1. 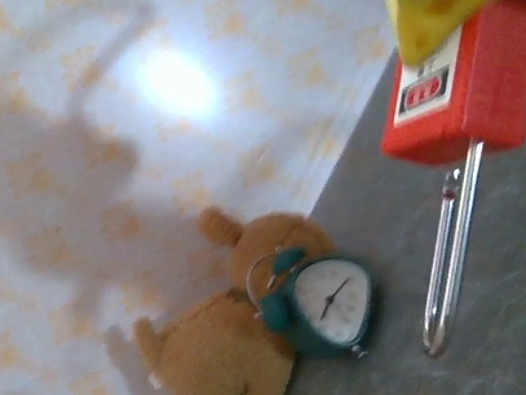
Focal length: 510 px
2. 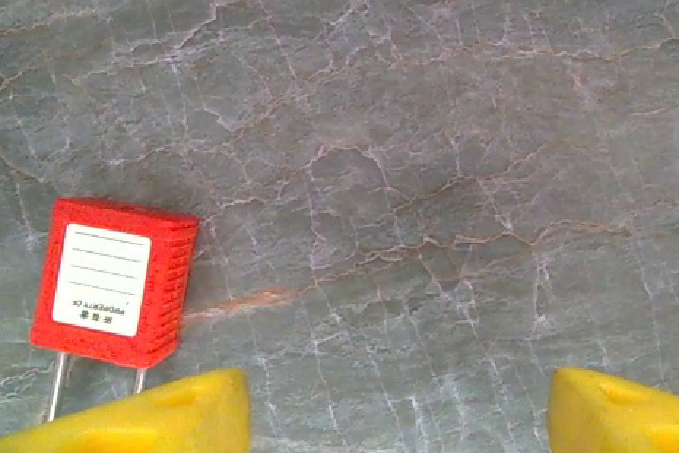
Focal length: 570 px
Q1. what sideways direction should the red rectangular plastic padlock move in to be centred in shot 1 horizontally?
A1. Left.

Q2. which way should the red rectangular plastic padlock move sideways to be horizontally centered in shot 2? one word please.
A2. Right.

